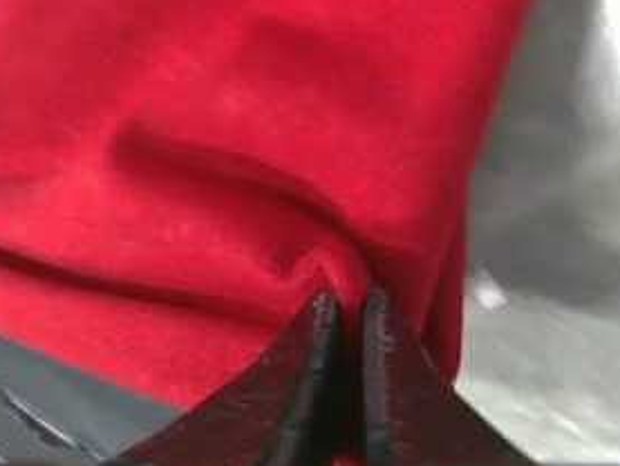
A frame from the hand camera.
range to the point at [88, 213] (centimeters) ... 23.1
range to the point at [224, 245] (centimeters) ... 19.9
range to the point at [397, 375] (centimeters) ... 10.4
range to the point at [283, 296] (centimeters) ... 19.1
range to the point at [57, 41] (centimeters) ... 23.7
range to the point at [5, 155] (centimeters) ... 26.7
